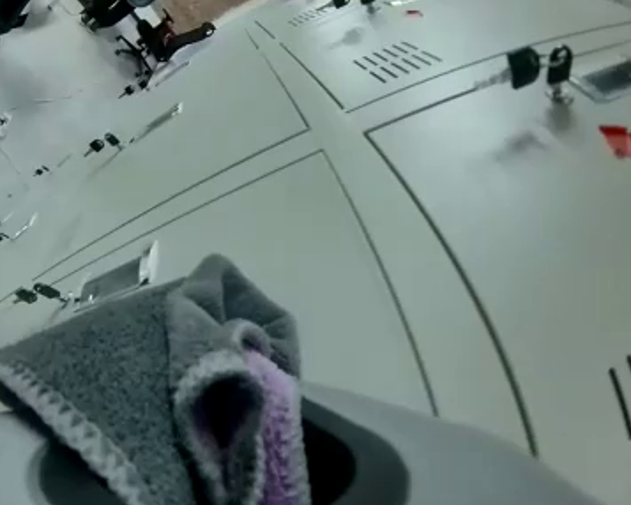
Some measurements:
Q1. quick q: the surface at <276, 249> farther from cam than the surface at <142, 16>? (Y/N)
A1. N

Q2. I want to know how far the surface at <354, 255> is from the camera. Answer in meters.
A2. 0.141

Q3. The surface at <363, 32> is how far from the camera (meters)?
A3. 0.277

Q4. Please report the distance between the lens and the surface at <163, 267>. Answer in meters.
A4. 0.174

